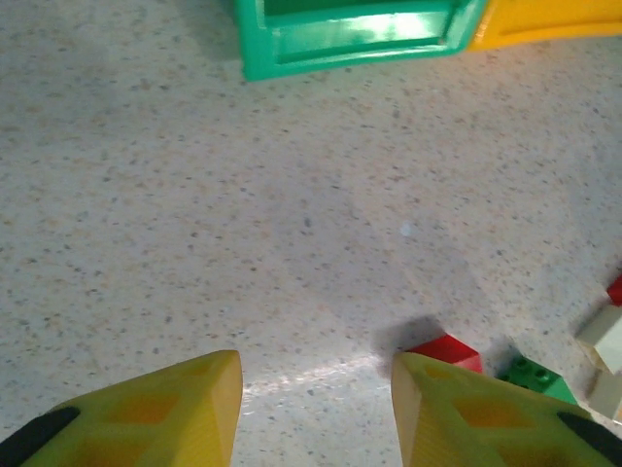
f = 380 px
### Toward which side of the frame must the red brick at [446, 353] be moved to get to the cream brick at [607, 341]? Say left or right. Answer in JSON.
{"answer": "right"}

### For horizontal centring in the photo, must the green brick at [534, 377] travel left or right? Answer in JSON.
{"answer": "left"}

